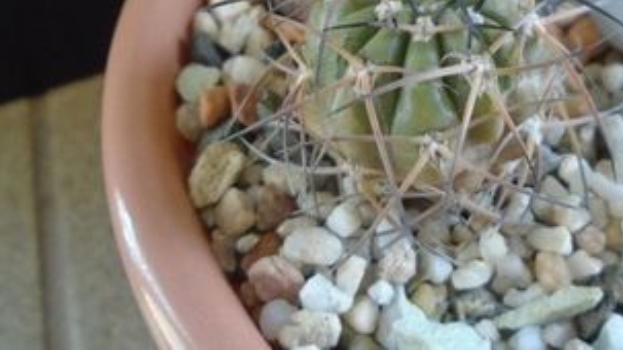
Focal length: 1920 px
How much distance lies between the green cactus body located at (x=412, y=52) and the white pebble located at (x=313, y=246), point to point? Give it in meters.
That's roughly 0.046 meters.

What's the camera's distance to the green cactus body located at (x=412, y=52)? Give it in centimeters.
Its depth is about 28.0 centimeters.

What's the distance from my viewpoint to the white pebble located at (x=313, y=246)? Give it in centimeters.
Depth: 31.0 centimeters.

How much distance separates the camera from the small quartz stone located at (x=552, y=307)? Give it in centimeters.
It's roughly 30.5 centimeters from the lens.

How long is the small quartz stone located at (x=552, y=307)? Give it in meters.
Somewhere around 0.017 meters.

